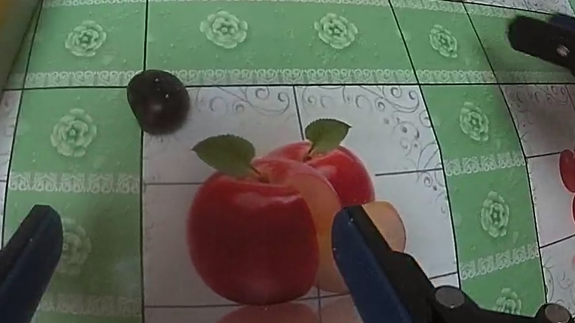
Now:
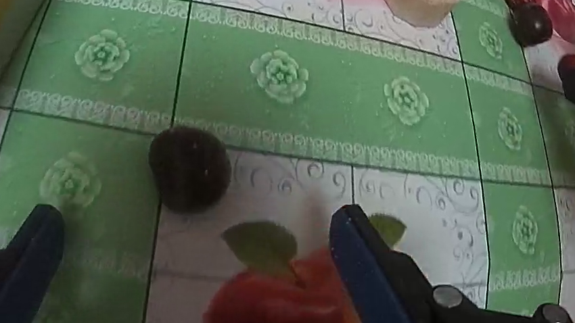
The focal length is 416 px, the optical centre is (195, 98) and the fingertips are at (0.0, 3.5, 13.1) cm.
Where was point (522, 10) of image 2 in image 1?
out of view
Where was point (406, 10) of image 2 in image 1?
out of view
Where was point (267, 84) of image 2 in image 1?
[214, 37]
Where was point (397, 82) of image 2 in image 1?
[325, 18]
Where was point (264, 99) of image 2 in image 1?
[214, 48]
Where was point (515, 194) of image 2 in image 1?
[457, 93]
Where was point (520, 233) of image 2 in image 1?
[469, 124]
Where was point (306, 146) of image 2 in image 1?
[252, 77]
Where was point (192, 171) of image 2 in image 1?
[161, 102]
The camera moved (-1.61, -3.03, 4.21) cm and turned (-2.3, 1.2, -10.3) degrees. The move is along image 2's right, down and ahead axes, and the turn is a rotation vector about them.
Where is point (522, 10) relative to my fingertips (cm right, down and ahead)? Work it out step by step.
Match in image 1: out of view, so can't triangulate
Depth ≈ 18.0 cm
Right of the camera ≈ 18.8 cm
Down from the camera ≈ -5.1 cm
Offset = (right, down, depth) − fingertips = (18.8, -5.1, 18.0) − (0.0, 3.5, 13.1) = (18.8, -8.6, 4.9) cm
Between the fingers? no
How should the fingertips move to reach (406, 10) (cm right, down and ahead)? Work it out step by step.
Match in image 1: out of view, so can't triangulate
Depth ≈ 17.1 cm
Right of the camera ≈ 9.8 cm
Down from the camera ≈ -4.1 cm
Offset = (right, down, depth) − fingertips = (9.8, -4.1, 17.1) − (0.0, 3.5, 13.1) = (9.8, -7.6, 4.0) cm
Between the fingers? no
